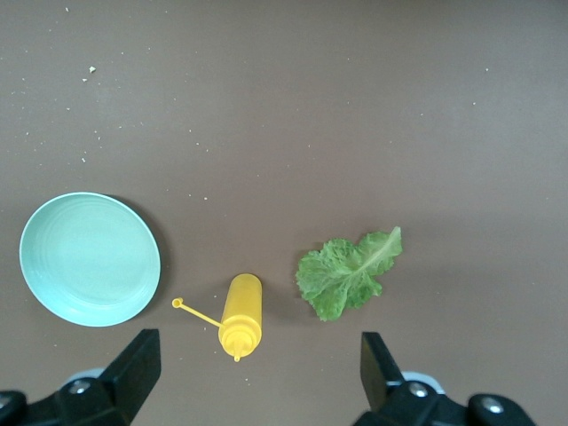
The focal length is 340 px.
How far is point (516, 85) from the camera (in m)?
0.462
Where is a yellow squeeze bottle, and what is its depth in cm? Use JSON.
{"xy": [240, 326], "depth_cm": 36.8}
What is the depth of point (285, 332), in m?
0.530
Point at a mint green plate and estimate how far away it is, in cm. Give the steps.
Pixel: (90, 255)
Opposite edges: (19, 259), (159, 259)
Span in the image = 159 - 19 = 140 px
Physical span ~ 19.9 cm
Depth = focal length * physical span / span in the image = 340 * 19.9 / 140 = 48.3 cm
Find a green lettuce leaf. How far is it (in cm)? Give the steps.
Pixel: (335, 275)
Opposite edges: (301, 296), (401, 244)
Span in the image = sqrt((401 - 301)**2 + (296 - 244)**2) = 113 px
Physical span ~ 16.0 cm
Depth = focal length * physical span / span in the image = 340 * 16.0 / 113 = 48.1 cm
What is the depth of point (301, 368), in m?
0.541
